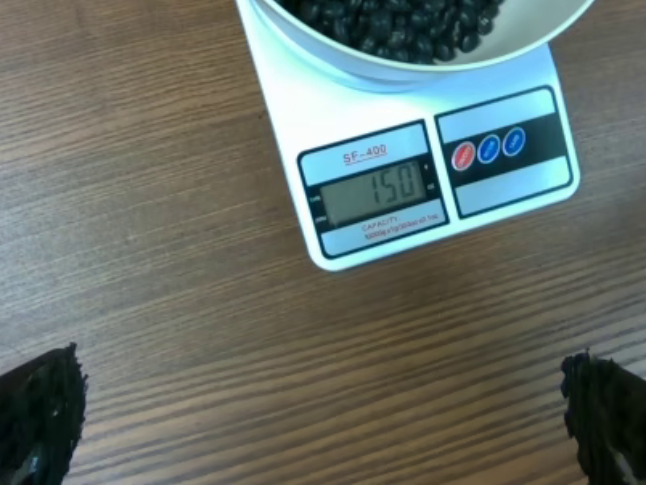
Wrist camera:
<question>The gripper tips — how far from the white bowl at 577,4? No need to be exact. Reply in plain English.</question>
<answer>The fingertips are 0.17 m from the white bowl at 577,4.</answer>
<question>Would the gripper still be short of the scale at 441,179 after advancing 0.3 m in the direction it points? Write 1 for yes and 0 for no.</question>
<answer>0</answer>
<question>Would you say the grey display at 376,196 is less than 0.4 m from the gripper's fingertips? Write 1 for yes and 0 for no.</question>
<answer>1</answer>
